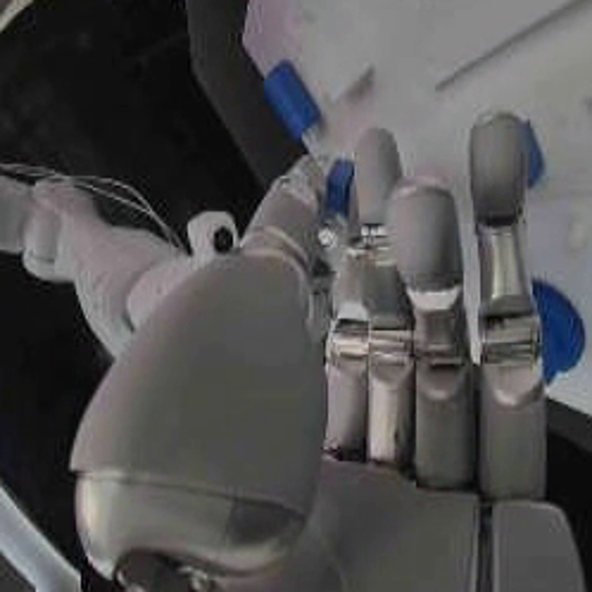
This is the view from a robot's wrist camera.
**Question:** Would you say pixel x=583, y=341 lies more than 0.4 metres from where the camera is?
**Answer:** No

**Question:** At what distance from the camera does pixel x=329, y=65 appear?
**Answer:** 21.3 centimetres from the camera.

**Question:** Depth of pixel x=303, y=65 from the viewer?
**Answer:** I'd say 25.2 centimetres.

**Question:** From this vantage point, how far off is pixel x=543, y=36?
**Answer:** About 9.0 centimetres.

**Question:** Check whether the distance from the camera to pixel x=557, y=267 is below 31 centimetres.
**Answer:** Yes

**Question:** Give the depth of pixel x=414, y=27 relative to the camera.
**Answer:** Pixel x=414, y=27 sits about 13.9 centimetres away.

